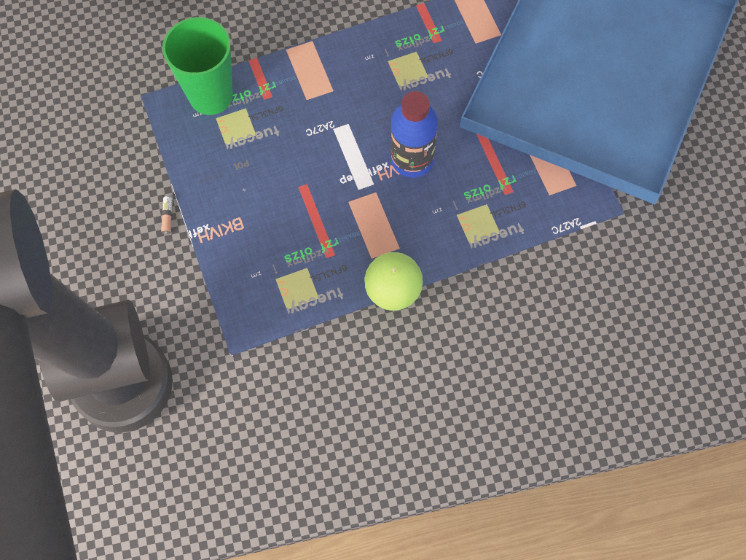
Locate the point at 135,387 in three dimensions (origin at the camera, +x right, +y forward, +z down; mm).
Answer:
(-247, 1098, 112)

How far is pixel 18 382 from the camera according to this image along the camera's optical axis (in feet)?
2.106

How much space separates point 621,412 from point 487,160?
0.330m

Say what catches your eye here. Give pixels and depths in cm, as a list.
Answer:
- bottle (413, 135): 115.1 cm

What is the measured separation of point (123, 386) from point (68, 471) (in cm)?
12.9

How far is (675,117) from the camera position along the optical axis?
126.0cm

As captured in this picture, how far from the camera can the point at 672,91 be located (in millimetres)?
1273

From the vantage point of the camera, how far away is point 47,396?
1150 mm

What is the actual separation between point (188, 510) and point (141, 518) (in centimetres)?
4.9

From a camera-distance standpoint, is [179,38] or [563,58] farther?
[563,58]

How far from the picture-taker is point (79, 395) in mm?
1021

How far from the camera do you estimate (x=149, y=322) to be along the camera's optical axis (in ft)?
3.868

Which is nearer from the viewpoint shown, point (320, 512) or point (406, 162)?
point (320, 512)

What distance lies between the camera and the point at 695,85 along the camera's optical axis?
127.5 cm

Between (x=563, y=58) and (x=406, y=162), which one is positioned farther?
(x=563, y=58)

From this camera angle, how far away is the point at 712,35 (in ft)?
4.267

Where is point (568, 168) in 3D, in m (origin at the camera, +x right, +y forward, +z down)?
(0.229, 1.235, -0.131)

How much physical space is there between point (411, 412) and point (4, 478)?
1.912ft
